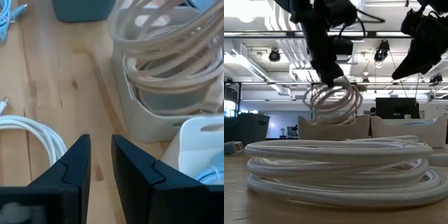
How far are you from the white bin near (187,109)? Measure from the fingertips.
Approximately 6 in.
